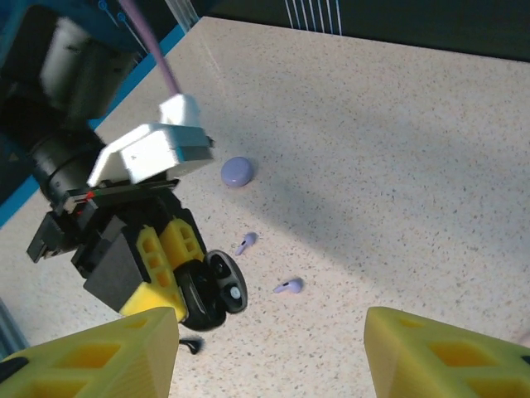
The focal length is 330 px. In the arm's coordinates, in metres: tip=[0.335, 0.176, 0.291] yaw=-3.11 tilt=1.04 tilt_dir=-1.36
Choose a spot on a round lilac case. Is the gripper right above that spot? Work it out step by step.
Round lilac case: pixel (237, 172)
Going straight down, the gripper lands at: (351, 378)
Offset right in the image ≈ -0.126 m
Offset up in the image ≈ 0.268 m
Image right, in the arm's axes = (cos(yaw), sin(yaw)) = (cos(-3.11), sin(-3.11)) = (-1.000, -0.032)
Image up, in the arm's axes = (-sin(yaw), cos(yaw)) = (0.032, -1.000)
Move = offset right × image right + offset up × image up = -0.126 × (-1.000, -0.032) + 0.268 × (0.032, -1.000) = (0.135, -0.264) m
New position = tip + move = (0.335, 0.176) + (0.135, -0.264) = (0.470, -0.088) m
Distance to move = √(0.135² + (-0.264)²) = 0.297 m
Lined up (within 0.02 m)? 0.297 ≥ 0.02, so no
